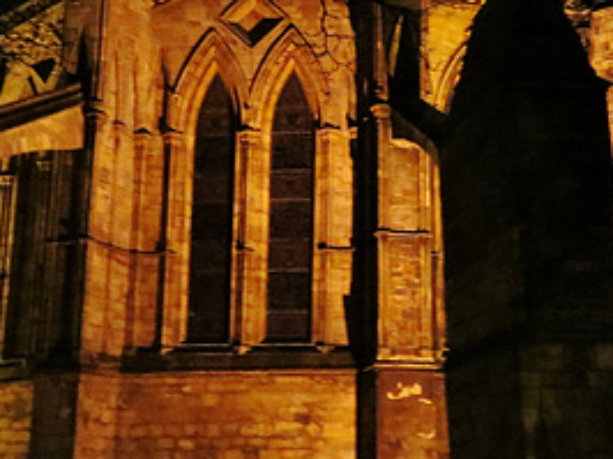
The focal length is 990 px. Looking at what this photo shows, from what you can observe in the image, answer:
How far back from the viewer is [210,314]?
47.0ft

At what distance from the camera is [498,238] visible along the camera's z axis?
784 centimetres

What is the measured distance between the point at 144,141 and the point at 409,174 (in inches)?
156

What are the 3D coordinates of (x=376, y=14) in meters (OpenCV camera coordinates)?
(0.97, -2.97, 13.55)

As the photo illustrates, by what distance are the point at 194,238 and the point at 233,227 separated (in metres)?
0.66

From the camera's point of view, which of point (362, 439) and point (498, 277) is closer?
point (498, 277)

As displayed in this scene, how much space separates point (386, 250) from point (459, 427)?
4.60m

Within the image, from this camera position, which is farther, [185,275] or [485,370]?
[185,275]

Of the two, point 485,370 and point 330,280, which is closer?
point 485,370

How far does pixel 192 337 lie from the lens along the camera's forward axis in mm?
14245

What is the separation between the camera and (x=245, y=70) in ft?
48.3

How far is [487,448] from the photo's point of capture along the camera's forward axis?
777cm

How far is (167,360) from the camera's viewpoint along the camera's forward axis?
13.6 meters

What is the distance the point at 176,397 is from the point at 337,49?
545 centimetres

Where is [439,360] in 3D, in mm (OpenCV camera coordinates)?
(1698, 1665, 12866)

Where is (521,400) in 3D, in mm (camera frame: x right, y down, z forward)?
(1526, 1198, 7122)

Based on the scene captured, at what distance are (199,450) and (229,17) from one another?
6230mm

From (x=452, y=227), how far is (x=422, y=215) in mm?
4289

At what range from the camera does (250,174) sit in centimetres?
1439

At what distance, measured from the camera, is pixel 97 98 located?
13652 millimetres

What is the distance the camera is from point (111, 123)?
13.8m
